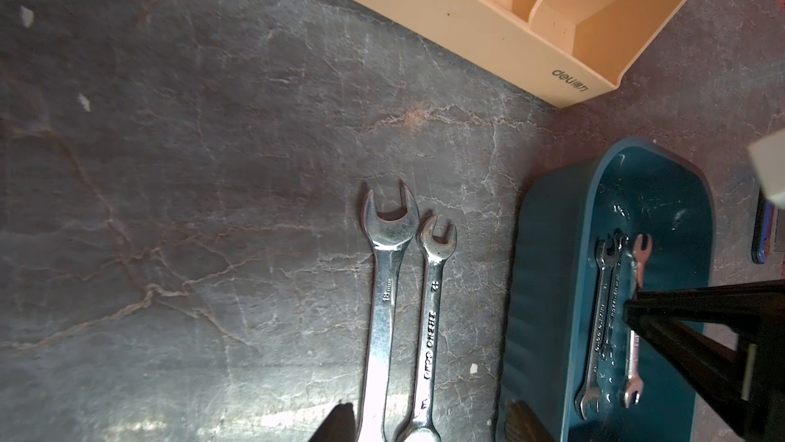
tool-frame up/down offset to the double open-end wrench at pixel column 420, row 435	down 0.100 m
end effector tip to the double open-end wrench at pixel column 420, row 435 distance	0.117 m
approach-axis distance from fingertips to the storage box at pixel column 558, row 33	0.207 m
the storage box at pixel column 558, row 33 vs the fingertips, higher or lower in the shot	higher
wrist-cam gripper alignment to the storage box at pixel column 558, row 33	right 0.096 m, up 0.117 m
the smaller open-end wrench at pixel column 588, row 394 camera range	0.270 m
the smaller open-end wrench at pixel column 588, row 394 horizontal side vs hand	right
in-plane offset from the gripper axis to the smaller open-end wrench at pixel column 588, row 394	right 0.141 m, down 0.146 m
